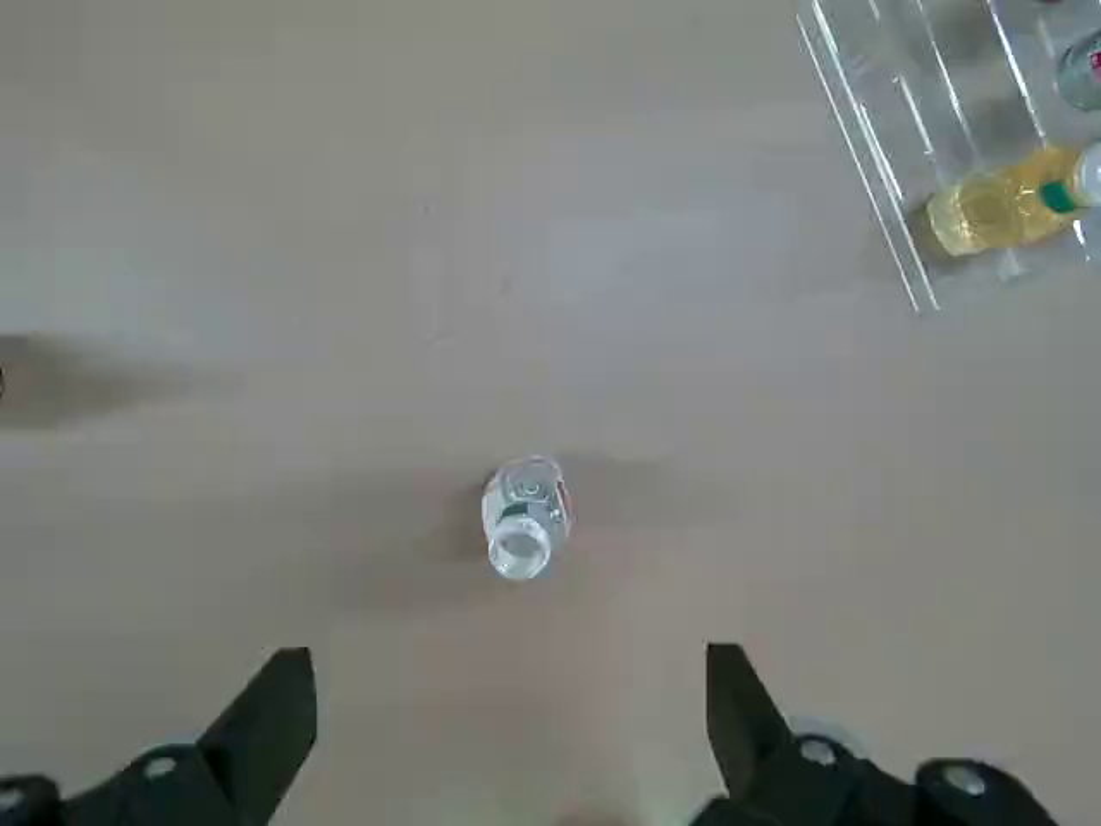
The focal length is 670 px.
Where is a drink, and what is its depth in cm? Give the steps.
Location: (1019, 205)
Edges: (1007, 168), (1037, 239)
Apparent size = √((1037 − 1007)² + (239 − 168)²) = 77 px
Physical size ≈ 5.7 cm
Depth = focal length × physical size / apparent size = 670 × 5.7 / 77 = 49.6 cm
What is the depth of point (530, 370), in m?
0.622
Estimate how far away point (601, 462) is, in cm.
63.1
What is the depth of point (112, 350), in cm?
62.9
